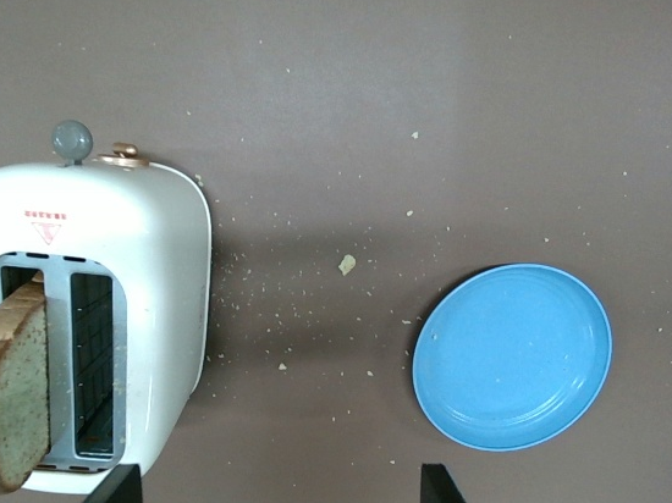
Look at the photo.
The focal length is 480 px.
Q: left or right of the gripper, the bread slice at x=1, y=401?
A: I'd say left.
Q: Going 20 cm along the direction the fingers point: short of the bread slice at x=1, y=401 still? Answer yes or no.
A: no
